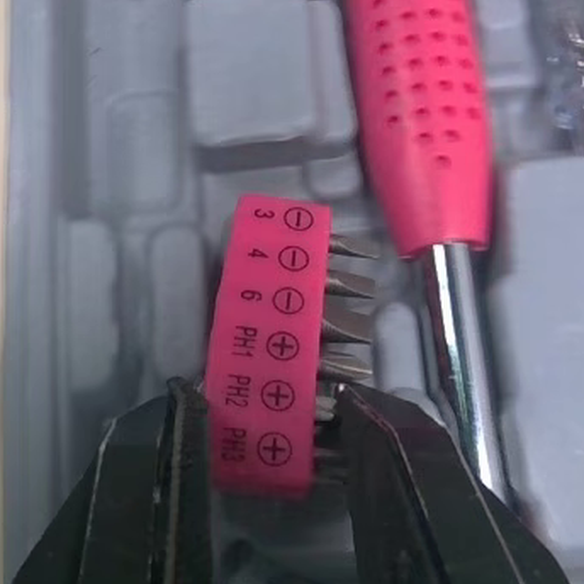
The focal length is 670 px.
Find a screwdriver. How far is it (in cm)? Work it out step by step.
Position in the image: (415, 60)
Endpoints: (386, 217), (490, 202)
Span in pixels = √((490 − 386)² + (217 − 202)²) = 105 px
Actual span ≈ 1.7 cm
Depth = focal length × actual span / span in pixels = 670 × 1.7 / 105 = 10.8 cm
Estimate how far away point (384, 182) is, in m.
0.11
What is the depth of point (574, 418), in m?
0.10
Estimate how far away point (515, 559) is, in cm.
6.2
